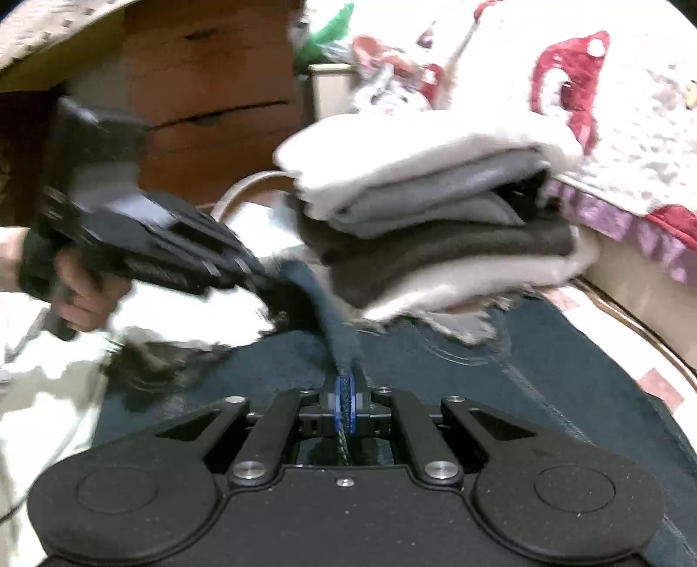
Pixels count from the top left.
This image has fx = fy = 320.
Prompt: Which is at a greater distance from the camera, pixel <509, 485> or pixel <540, 153>? Reply in plain English.
Response: Pixel <540, 153> is further.

Prompt: How far is pixel <307, 34> from where the picture was taken? Roughly is fine. Reply in plain English.
Response: It's 62 centimeters away.

Prompt: Of pixel <442, 59> and pixel <330, 197>, which one is farther from the camera? Reply in plain English.
Response: Pixel <442, 59> is the farther one.

